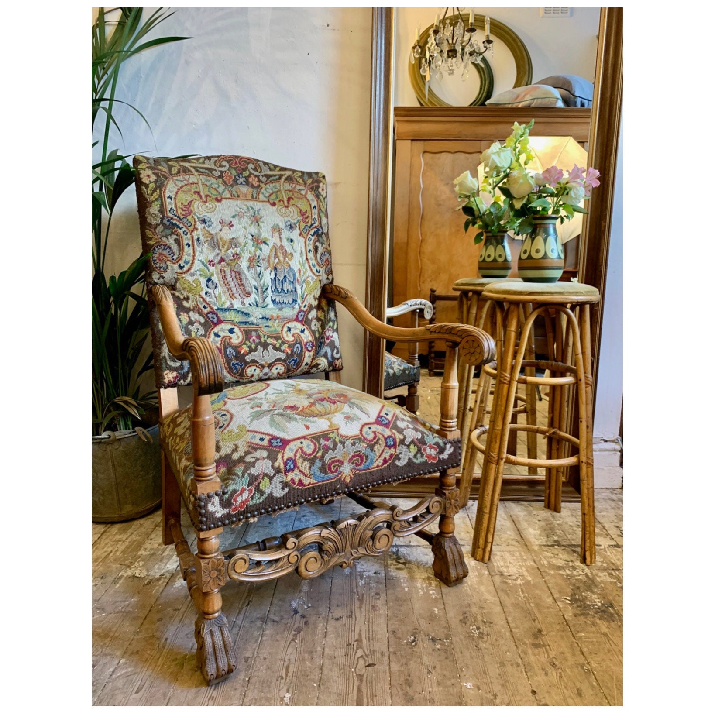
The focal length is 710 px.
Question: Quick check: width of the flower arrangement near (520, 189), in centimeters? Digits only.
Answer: 38.3

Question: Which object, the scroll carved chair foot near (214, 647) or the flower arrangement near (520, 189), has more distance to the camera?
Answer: flower arrangement

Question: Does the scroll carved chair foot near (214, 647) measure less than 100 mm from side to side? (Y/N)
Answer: Y

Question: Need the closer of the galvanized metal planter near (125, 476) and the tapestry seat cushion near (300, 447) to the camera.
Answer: tapestry seat cushion

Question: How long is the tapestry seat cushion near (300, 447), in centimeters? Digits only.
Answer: 64.4

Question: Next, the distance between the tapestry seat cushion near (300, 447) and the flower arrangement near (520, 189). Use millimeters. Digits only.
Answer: 926

